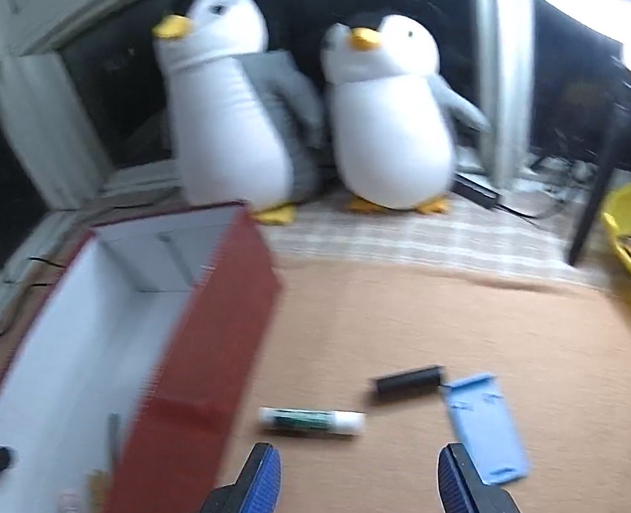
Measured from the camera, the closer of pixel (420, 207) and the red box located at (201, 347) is the red box located at (201, 347).
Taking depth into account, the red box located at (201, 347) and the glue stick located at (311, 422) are nine centimetres apart.
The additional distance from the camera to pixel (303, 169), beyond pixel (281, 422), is eighteen centimetres.
